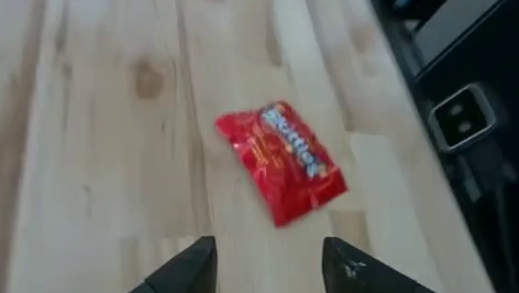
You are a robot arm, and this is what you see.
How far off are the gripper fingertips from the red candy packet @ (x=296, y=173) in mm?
That's about 132 millimetres.
